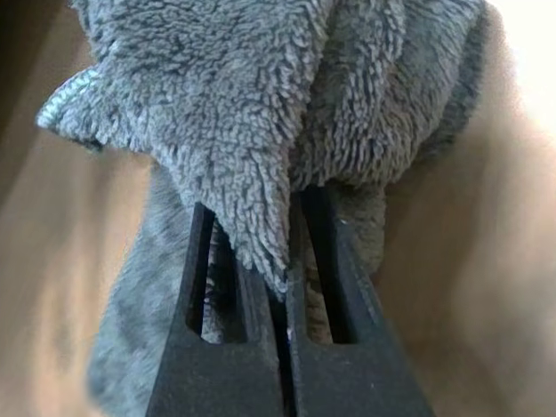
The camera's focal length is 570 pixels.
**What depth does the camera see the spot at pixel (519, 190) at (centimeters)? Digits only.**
14.8

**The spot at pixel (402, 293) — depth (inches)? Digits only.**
6.6

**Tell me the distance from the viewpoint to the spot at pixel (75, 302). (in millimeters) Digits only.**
244

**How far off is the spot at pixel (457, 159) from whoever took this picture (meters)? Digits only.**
0.157

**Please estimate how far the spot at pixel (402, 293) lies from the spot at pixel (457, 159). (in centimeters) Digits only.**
4.0

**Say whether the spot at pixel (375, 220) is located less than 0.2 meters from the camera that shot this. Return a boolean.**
True

